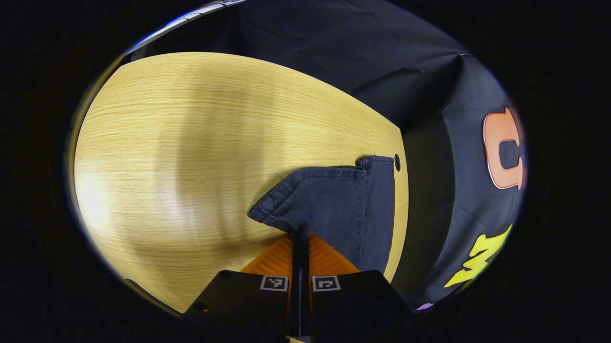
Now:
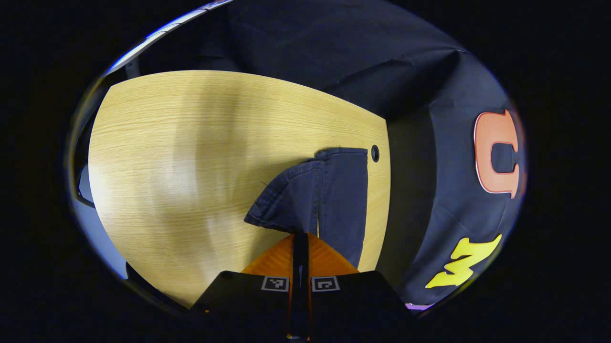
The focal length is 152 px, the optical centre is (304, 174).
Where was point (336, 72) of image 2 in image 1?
[349, 81]
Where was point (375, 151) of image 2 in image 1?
[397, 160]
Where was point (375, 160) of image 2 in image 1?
[398, 169]
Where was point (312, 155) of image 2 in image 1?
[354, 163]
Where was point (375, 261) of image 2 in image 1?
[395, 268]
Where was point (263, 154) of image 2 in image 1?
[312, 160]
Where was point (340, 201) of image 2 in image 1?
[376, 212]
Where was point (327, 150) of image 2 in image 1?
[366, 158]
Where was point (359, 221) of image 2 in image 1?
[388, 232]
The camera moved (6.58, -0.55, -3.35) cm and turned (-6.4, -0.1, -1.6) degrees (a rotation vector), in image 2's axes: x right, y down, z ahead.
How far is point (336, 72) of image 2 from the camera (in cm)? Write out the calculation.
Same point in image 1: (349, 81)
Lens distortion: too large to triangulate
Depth by eye ≈ 46.5 cm
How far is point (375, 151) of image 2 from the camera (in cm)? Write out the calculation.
Same point in image 1: (397, 160)
Lens distortion: too large to triangulate
Depth by eye ≈ 42.1 cm
